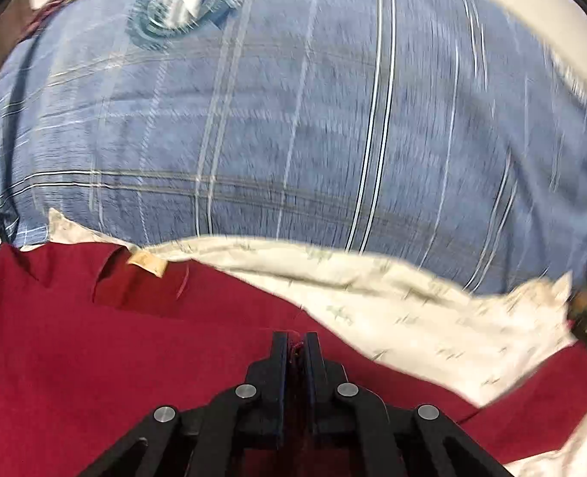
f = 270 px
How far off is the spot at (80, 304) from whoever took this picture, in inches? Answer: Approx. 6.7 inches
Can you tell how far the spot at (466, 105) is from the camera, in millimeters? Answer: Approx. 202 millimeters
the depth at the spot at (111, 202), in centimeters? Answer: Approx. 25.0 centimeters
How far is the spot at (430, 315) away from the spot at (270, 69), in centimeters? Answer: Approx. 28.8 centimeters
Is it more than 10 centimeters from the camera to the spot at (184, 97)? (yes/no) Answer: Yes
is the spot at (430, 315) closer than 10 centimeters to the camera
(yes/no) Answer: No
